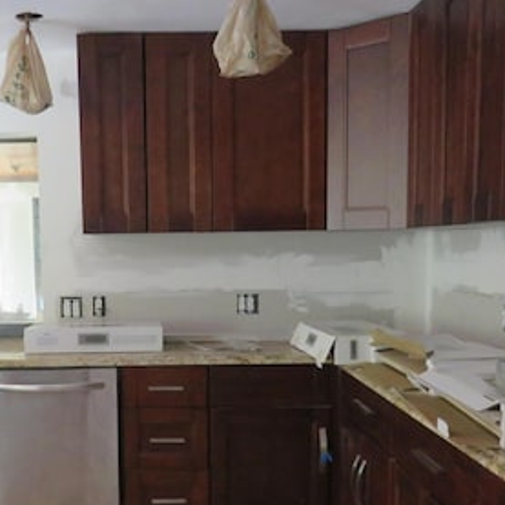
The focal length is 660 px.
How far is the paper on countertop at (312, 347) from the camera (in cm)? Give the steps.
Edge pixels: (290, 336), (332, 352)
Real size ≈ 18.7 cm
Size in pixels = √((332 − 290)² + (352 − 336)²) = 45 px
Depth = focal length × real size / size in pixels = 660 × 18.7 / 45 = 274.3 cm
